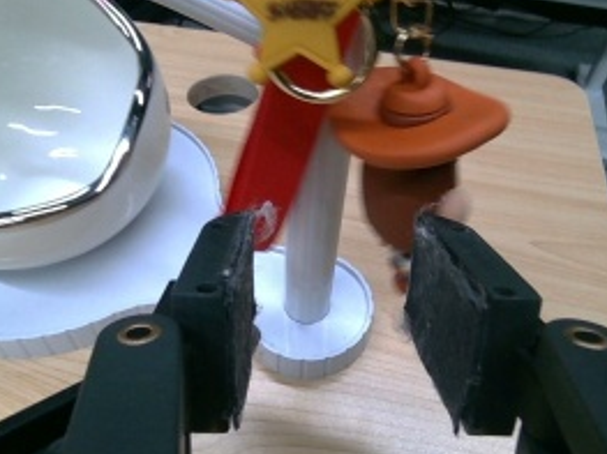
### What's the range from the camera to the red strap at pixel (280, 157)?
5.4 inches

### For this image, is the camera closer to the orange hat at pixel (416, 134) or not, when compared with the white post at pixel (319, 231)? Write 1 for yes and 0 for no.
1

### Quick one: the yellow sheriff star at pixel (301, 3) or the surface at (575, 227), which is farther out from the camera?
The surface at (575, 227)

